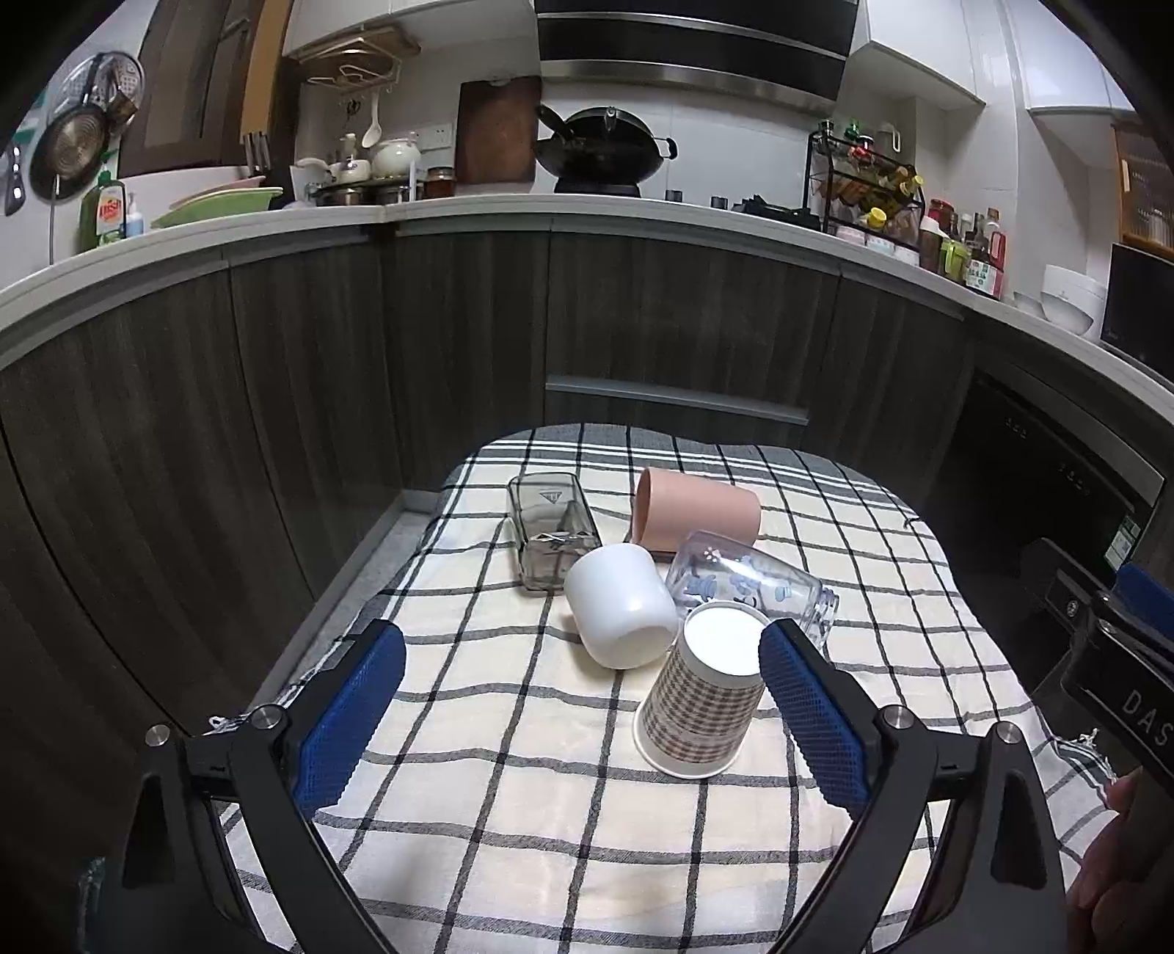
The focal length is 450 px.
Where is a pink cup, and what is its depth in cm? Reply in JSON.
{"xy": [674, 505], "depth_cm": 36.5}
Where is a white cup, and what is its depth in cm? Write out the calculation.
Location: (617, 594)
Edge pixels: (601, 547), (643, 664)
Apparent span = √((643 - 601)² + (664 - 547)²) = 124 px
Real span ≈ 8.3 cm
Depth = focal length × real span / apparent span = 450 × 8.3 / 124 = 30.1 cm
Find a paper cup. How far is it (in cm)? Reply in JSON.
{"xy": [695, 717], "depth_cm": 20.3}
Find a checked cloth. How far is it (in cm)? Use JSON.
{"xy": [503, 813], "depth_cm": 19.9}
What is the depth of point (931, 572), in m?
0.388
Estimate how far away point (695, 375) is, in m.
0.900
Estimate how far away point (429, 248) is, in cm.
80.7
